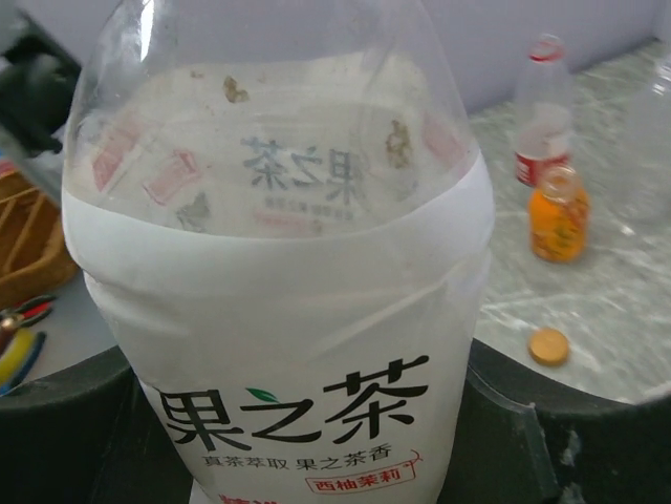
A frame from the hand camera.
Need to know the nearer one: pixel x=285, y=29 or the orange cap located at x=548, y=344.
pixel x=285, y=29

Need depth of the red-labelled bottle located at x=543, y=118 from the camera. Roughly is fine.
That's 50 centimetres.

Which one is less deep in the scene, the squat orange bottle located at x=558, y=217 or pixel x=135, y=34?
Pixel x=135, y=34 is nearer.

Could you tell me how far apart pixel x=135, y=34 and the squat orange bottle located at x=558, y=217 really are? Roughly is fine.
About 51 centimetres apart.

